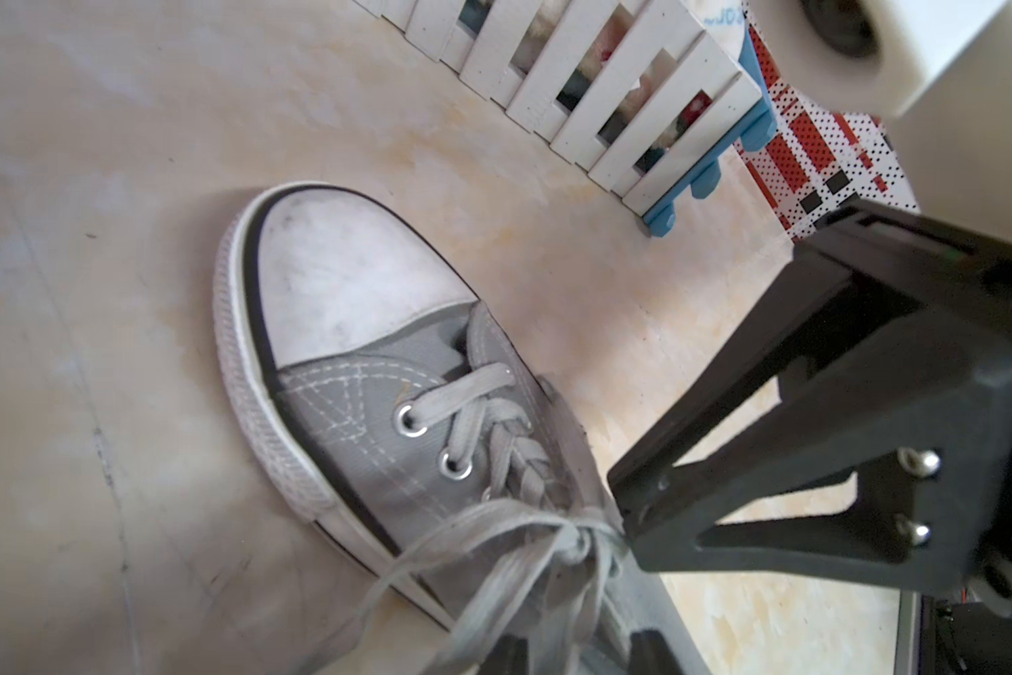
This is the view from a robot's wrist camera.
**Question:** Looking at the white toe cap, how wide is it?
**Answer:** 5.1cm.

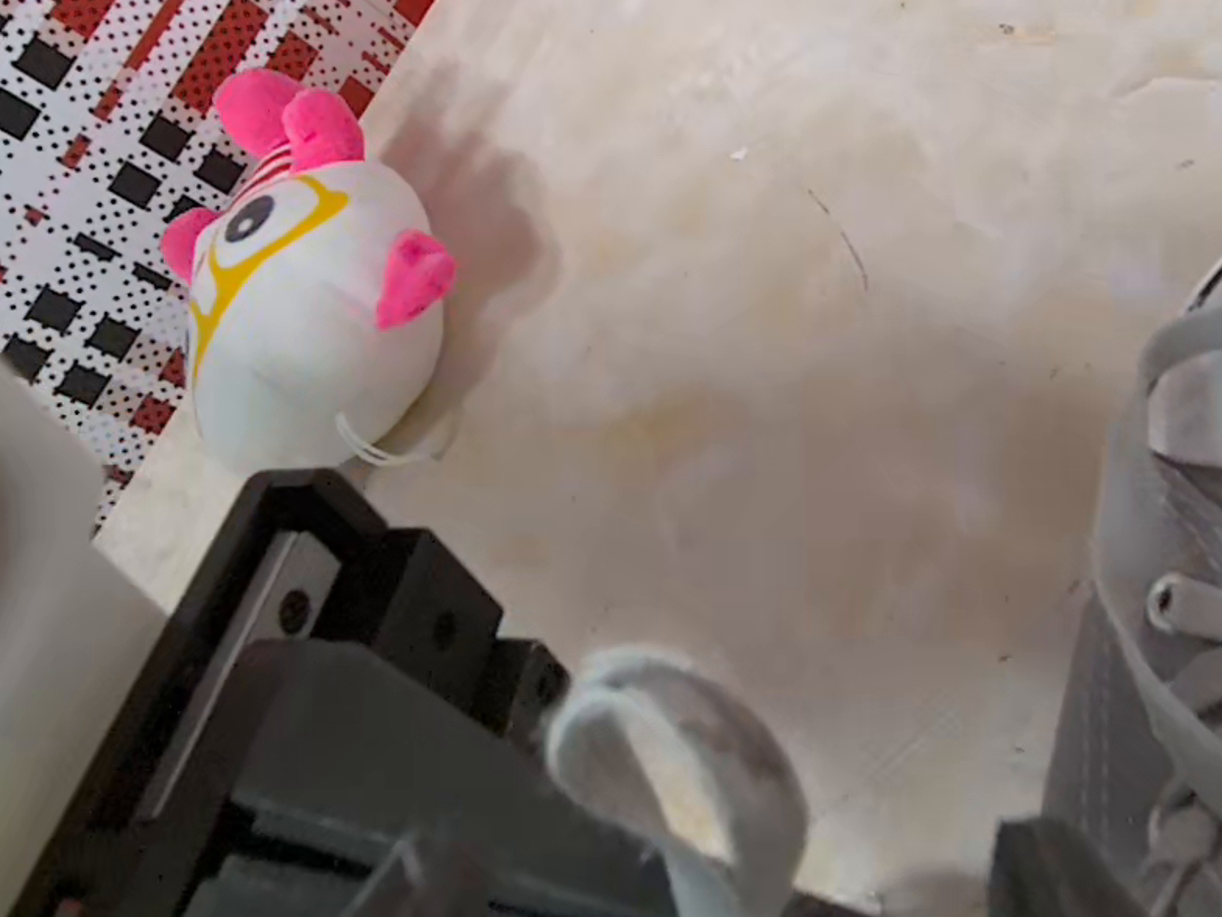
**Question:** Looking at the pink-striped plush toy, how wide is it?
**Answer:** 9.7cm.

